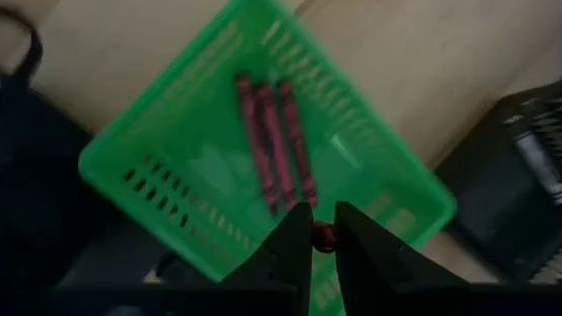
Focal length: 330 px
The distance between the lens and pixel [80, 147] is 18.2 centimeters.
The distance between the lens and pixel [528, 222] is 24.6 centimeters.
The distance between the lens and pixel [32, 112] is 17.2 centimeters.
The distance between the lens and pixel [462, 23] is 20.9 centimeters.
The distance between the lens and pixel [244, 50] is 19.5 centimeters.
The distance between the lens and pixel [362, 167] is 22.0 centimeters.
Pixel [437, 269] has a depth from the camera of 6.2 centimeters.
